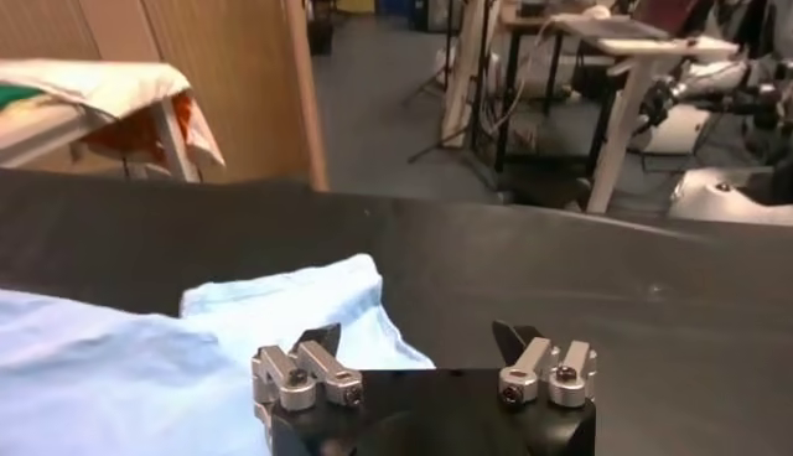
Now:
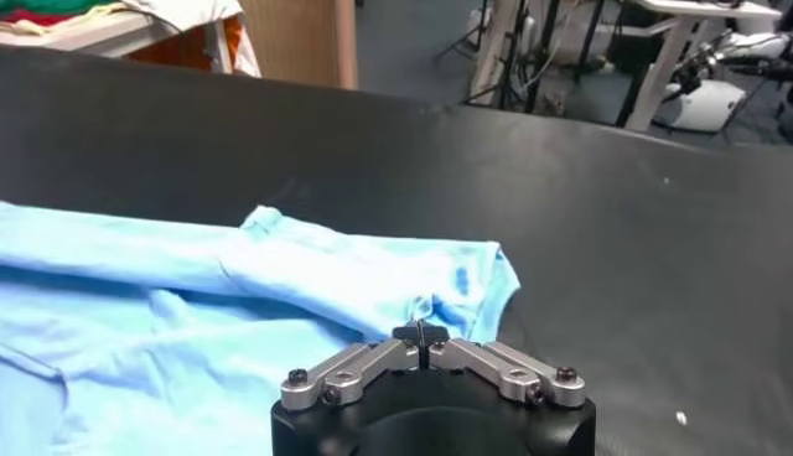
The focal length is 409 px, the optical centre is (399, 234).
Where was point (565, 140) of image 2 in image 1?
[533, 241]
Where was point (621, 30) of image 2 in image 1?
[583, 60]
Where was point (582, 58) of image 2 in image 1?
[549, 92]
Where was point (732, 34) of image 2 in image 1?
[691, 65]
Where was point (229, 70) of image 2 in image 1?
[182, 146]
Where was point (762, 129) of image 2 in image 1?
[732, 147]
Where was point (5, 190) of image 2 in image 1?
out of view
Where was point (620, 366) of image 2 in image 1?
out of view
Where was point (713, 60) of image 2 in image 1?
[676, 91]
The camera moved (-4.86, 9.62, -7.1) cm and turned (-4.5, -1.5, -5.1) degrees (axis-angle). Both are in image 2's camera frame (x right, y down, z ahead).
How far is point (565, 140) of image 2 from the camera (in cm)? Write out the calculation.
Match in image 1: (533, 241)
Lens distortion: small
Without the rotation = (533, 241) rotated by (4.5, 1.5, 5.1) degrees = (545, 221)
Shift in y = 221 - 140 = 81 px
Pixels from centre = 221 - 234 = -13 px
Depth = (focal length × move down - pixels from centre × move ahead) / shift = (409 × 9.62 - (-13) × (-7.1)) / 81 = (3934.58 - 92.3) / 81 = 3842.28 / 81 = 47.4 cm
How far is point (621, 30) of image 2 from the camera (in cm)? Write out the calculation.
Match in image 1: (583, 60)
Lens distortion: small
Without the rotation = (583, 60) rotated by (4.5, 1.5, 5.1) degrees = (620, 37)
Shift in y = 37 - 30 = 7 px, too small to triangulate
Estimated depth ≈ 316.4 cm
